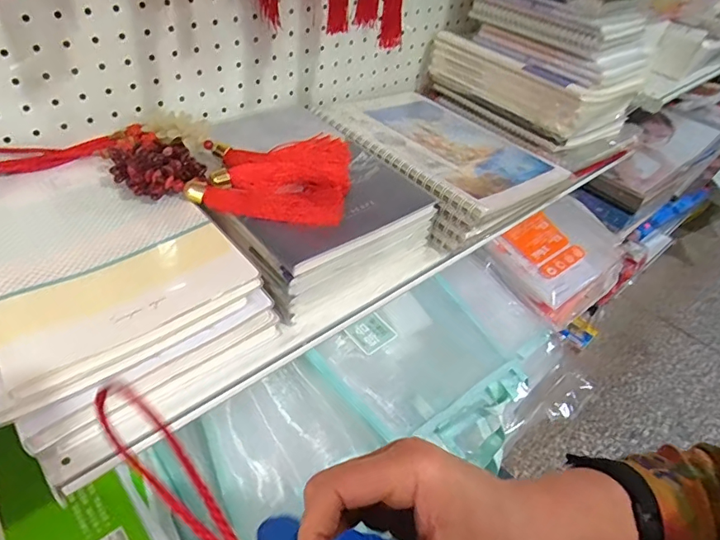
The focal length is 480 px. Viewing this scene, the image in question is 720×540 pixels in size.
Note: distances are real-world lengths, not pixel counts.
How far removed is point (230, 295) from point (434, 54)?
1.827 feet

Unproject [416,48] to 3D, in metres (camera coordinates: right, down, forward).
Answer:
(0.087, -0.341, 0.740)

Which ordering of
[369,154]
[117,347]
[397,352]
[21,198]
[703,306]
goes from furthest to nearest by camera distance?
[703,306] → [397,352] → [369,154] → [21,198] → [117,347]

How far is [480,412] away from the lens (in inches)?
23.48

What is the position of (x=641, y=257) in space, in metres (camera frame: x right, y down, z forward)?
(0.781, -0.036, 1.337)

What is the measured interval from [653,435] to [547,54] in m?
1.071

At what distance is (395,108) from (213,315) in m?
0.459

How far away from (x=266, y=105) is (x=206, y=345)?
1.175ft

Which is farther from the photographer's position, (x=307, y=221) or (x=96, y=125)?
(x=96, y=125)

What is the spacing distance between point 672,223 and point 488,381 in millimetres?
1433

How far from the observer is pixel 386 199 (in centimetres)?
48.6

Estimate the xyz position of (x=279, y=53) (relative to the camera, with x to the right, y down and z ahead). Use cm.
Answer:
(-9.9, -26.7, 59.2)

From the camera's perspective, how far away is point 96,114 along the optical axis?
48.7 centimetres

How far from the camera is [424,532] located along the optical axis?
22.2 centimetres

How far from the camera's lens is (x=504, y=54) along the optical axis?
2.263ft

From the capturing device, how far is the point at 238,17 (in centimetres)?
53.0

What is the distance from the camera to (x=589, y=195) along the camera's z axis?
102.2cm

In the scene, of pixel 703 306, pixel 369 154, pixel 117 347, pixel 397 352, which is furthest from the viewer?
pixel 703 306

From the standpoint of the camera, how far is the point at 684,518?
290 millimetres

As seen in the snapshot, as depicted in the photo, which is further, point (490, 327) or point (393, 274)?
point (490, 327)

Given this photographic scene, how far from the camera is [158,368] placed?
1.176ft

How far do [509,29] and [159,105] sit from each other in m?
0.503

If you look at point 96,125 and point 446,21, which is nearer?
point 96,125
